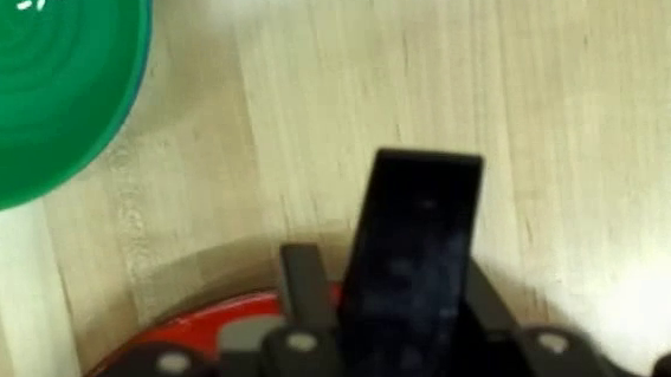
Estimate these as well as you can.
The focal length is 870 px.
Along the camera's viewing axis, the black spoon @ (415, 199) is 15.2 cm out.
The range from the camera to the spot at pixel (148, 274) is 30.8 cm.
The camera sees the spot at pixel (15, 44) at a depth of 27.9 cm.
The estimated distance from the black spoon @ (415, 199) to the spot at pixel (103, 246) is 18.3 cm.
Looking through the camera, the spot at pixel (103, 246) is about 30.6 cm away.
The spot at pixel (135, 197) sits 30.2 cm from the camera.
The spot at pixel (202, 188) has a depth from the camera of 30.0 cm.
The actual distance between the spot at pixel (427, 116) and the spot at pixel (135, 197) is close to 10.5 cm.
